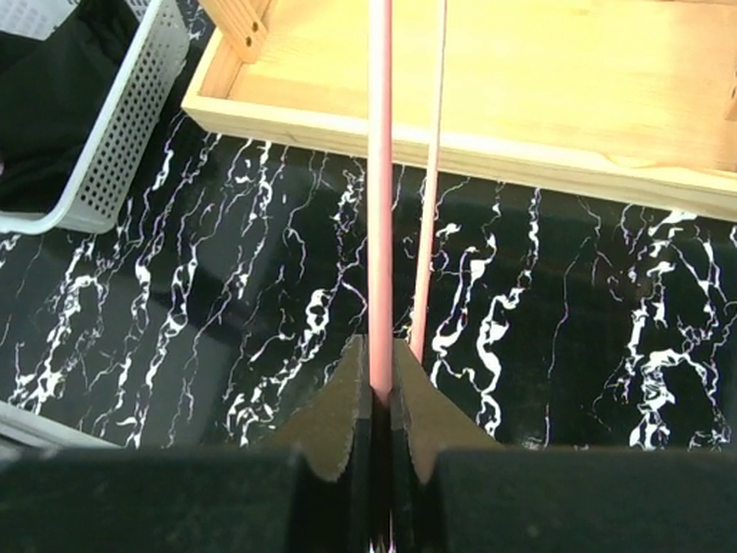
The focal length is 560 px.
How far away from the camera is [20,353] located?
0.64 m

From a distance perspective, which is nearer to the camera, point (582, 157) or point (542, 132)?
point (582, 157)

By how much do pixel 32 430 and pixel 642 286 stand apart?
630mm

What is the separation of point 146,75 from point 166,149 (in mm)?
88

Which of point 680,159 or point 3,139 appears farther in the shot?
point 3,139

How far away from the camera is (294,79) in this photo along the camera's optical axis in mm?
645

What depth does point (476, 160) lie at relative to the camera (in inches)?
20.34

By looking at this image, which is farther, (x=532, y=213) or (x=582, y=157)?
(x=532, y=213)

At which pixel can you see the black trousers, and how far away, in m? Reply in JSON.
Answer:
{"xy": [39, 83], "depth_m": 0.643}

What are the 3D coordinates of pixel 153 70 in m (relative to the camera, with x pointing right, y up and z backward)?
(-0.245, 0.234, -0.640)

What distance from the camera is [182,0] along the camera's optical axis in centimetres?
74.6

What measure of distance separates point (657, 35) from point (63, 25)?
25.18 inches

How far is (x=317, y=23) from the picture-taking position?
2.171 ft

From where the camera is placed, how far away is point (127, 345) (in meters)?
0.60

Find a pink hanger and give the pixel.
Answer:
(379,140)

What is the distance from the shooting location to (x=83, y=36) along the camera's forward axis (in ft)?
1.98

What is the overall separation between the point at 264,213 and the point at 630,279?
0.37 metres

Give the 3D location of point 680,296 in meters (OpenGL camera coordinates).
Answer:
(0.263, -0.017, -0.459)

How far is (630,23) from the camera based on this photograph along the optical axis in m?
0.54
